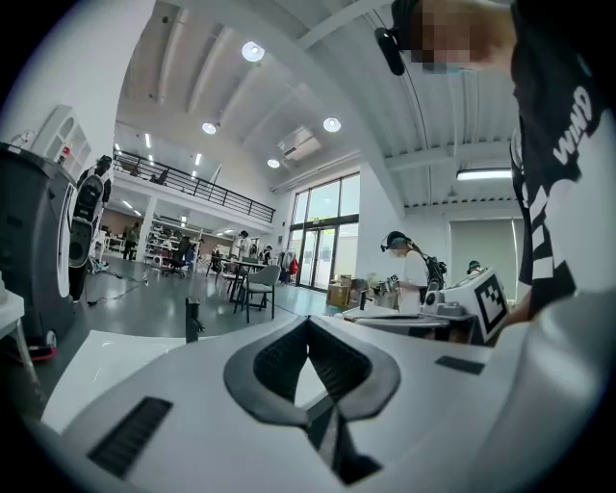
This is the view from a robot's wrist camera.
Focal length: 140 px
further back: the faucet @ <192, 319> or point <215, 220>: Point <215, 220>.
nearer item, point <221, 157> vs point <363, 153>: Point <363, 153>.
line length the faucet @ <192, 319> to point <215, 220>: 644 cm.
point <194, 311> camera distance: 33 cm.
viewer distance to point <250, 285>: 190 cm.
